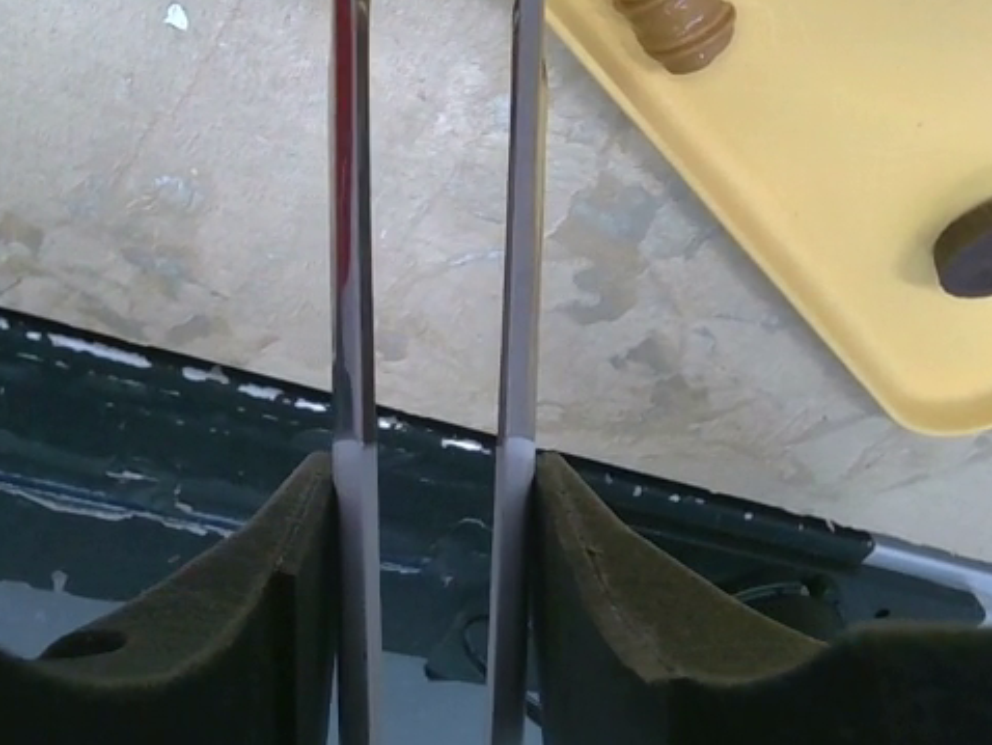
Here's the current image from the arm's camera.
> Turned upside down by a half turn, would the image show the yellow tray at (976, 5) in its right half?
No
> Would turning the camera right swing it toward or away from the yellow tray at (976, 5)?
Toward
